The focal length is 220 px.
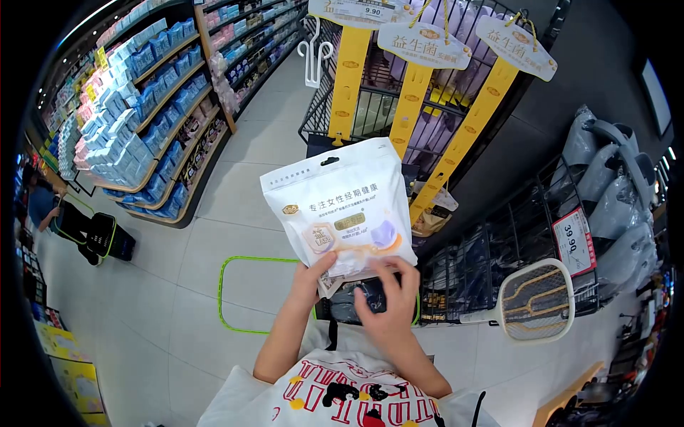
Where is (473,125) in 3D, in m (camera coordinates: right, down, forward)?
(0.291, -0.212, 0.431)

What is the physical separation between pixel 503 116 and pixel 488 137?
0.076 meters

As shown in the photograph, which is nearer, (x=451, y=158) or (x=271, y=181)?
(x=271, y=181)

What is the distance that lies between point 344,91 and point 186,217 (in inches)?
68.42

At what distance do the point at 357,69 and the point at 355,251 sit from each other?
0.337 metres

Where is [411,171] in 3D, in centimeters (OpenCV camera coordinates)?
(16.5, -11.7, 57.5)

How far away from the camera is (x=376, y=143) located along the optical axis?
321 millimetres

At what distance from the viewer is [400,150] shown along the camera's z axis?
0.516 m

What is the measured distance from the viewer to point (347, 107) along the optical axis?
43.3 centimetres

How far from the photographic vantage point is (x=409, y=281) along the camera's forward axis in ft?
0.983

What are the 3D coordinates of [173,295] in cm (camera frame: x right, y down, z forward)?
(-133.9, 60.7, 117.0)

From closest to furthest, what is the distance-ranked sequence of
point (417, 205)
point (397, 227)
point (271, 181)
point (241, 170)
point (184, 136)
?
point (271, 181), point (397, 227), point (417, 205), point (184, 136), point (241, 170)

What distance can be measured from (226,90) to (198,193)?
3.015 feet

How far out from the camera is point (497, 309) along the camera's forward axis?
0.501m

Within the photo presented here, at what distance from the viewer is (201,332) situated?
3.493 ft

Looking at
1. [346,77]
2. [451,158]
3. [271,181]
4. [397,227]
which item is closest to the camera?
[271,181]

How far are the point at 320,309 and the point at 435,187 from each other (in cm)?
74.1

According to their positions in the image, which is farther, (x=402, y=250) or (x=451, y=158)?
(x=451, y=158)

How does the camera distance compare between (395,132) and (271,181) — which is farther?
(395,132)

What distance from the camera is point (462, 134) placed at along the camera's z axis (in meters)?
0.460

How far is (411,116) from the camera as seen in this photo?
1.445 feet

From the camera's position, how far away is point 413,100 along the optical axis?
40.2 cm

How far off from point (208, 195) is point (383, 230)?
180.0 cm
